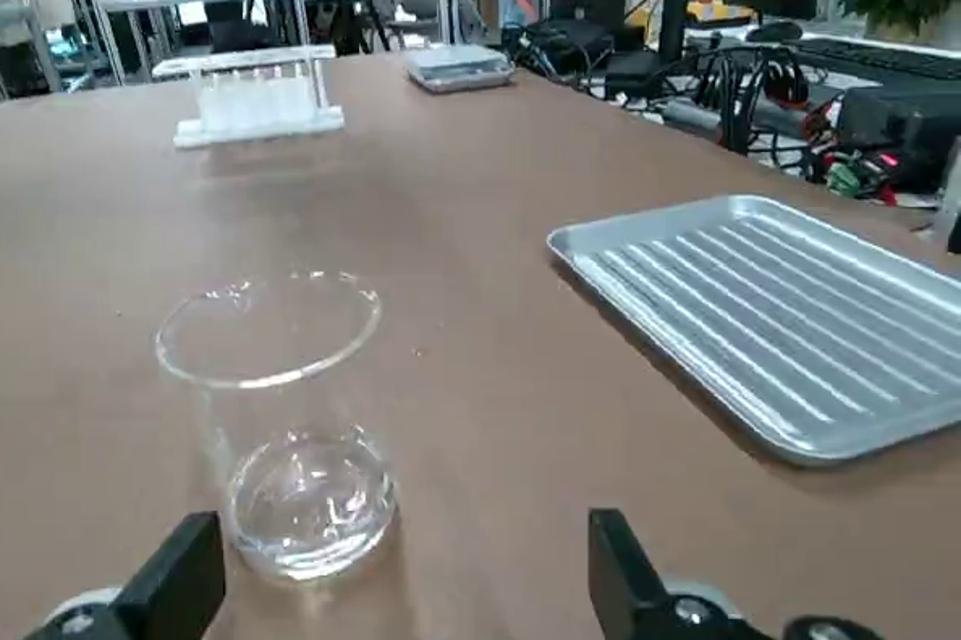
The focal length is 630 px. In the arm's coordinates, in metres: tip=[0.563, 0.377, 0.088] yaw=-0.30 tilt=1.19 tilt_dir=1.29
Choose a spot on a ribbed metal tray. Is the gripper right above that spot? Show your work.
Ribbed metal tray: at (811, 330)
Spot straight below the gripper: below the picture
Gap right in the picture ≈ 0.214 m
Gap up in the picture ≈ 0.193 m
Picture right, in the arm's axes = (cos(yaw), sin(yaw)) = (cos(-0.30), sin(-0.30)) = (0.955, -0.296)
Picture up, in the arm's axes = (-sin(yaw), cos(yaw)) = (0.296, 0.955)
Move = gap right · picture right + gap up · picture up = 0.214 · (0.955, -0.296) + 0.193 · (0.296, 0.955) = (0.261, 0.121) m
Target = tip + move = (0.563, 0.377) + (0.261, 0.121) = (0.824, 0.498) m
Distance to move = √(0.261² + 0.121²) = 0.288 m
Lined up (within 0.02 m)? 0.288 ≥ 0.02, so no
